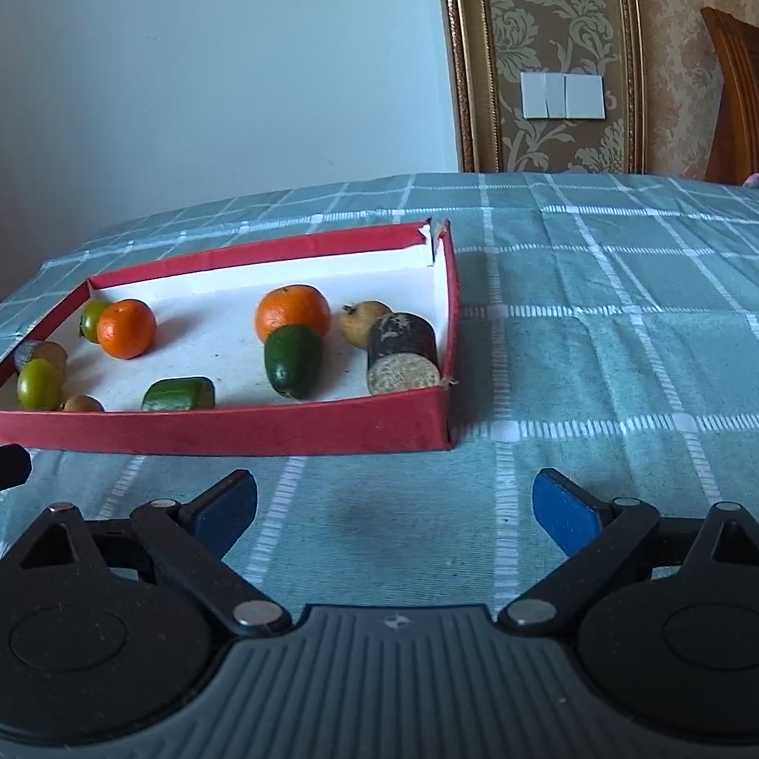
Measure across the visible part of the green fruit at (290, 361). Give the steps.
True size ≈ 2.9 cm
Opposite edges: (264, 361), (321, 361)
Size in the image = 321 - 264 = 57 px
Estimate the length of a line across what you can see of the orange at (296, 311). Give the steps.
True size ≈ 4.3 cm
Opposite edges: (255, 315), (328, 309)
Size in the image = √((328 - 255)² + (315 - 309)²) = 73 px
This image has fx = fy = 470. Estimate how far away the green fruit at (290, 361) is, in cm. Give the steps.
Depth = focal length × true size / size in the image = 470 × 2.9 / 57 = 23.9 cm
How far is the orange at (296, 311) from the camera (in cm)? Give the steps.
Depth = focal length × true size / size in the image = 470 × 4.3 / 73 = 27.7 cm
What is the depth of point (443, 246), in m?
0.307
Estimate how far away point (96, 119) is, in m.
0.705
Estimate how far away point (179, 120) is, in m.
0.744
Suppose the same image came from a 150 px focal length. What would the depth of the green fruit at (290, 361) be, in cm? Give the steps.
Depth = focal length × true size / size in the image = 150 × 2.9 / 57 = 7.6 cm
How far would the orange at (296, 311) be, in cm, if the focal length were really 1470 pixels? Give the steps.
Depth = focal length × true size / size in the image = 1470 × 4.3 / 73 = 86.6 cm
